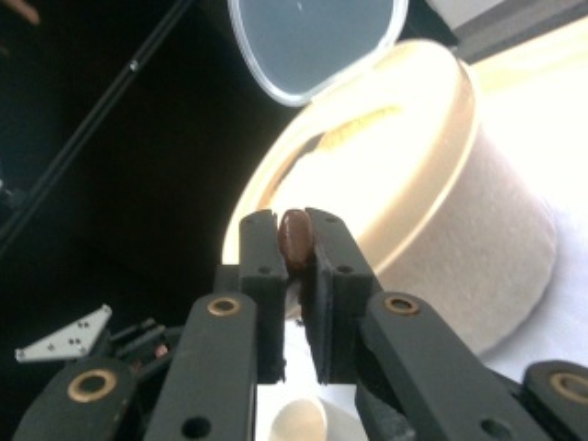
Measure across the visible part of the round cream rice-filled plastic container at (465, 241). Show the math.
Actual size ≈ 20.0 cm
Edge pixels: (282, 135), (553, 232)
Size in the image = √((553 − 282)² + (232 − 135)²) = 288 px
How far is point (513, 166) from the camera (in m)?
0.23
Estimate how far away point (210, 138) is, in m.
1.38
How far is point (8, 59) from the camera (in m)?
1.10
